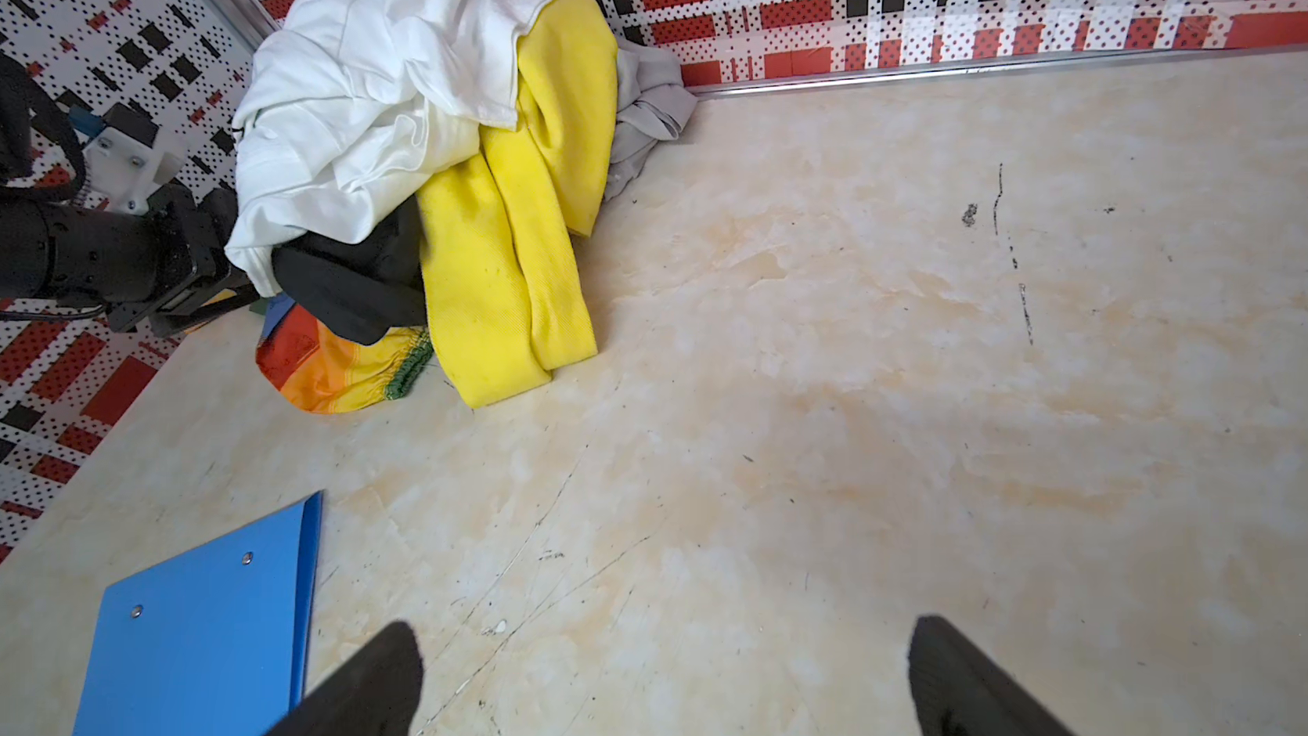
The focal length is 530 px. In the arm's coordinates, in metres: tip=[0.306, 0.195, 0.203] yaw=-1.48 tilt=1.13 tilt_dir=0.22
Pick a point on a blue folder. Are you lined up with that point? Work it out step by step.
Blue folder: at (194, 669)
Where the gripper would land if lowered vertically: (775, 732)
Gap right in the image ≈ -0.359 m
Gap up in the image ≈ 0.038 m
Image right, in the arm's axes = (cos(yaw), sin(yaw)) = (cos(-1.48), sin(-1.48)) = (0.091, -0.996)
Image up, in the arm's axes = (-sin(yaw), cos(yaw)) = (0.996, 0.091)
Move = gap right × image right + gap up × image up = -0.359 × (0.091, -0.996) + 0.038 × (0.996, 0.091) = (0.005, 0.361) m
Goal = tip + move = (0.306, 0.195) + (0.005, 0.361) = (0.311, 0.556) m
Length of the move = √(0.005² + 0.361²) = 0.361 m
Lined up (within 0.02 m)? 0.361 ≥ 0.02, so no
